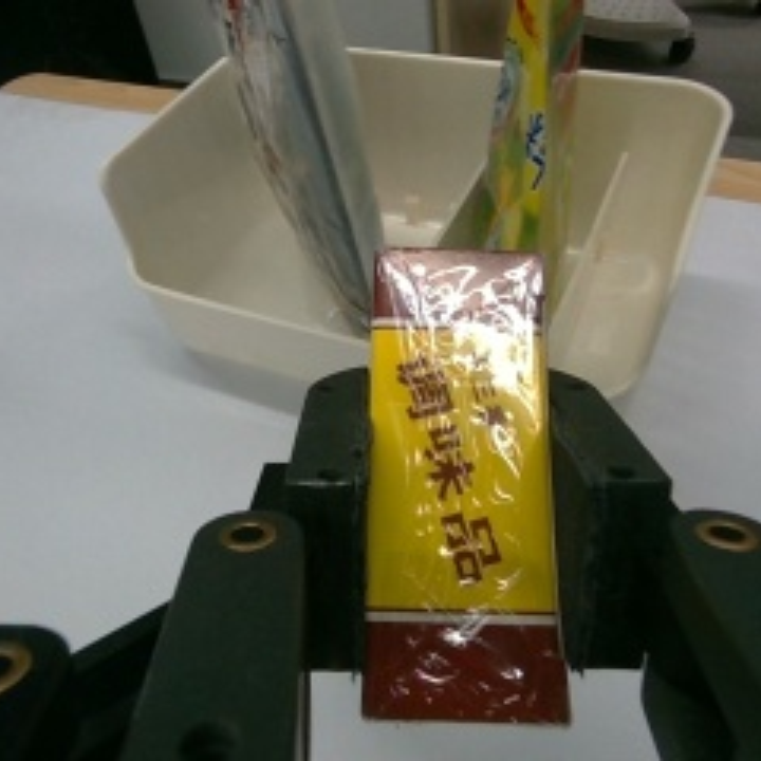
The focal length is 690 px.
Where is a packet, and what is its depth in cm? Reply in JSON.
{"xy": [464, 664], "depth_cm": 8.3}
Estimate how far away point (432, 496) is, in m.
0.088
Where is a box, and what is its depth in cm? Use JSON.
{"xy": [226, 277], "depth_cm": 36.1}
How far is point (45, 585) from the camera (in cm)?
26.4
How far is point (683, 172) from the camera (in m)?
0.282
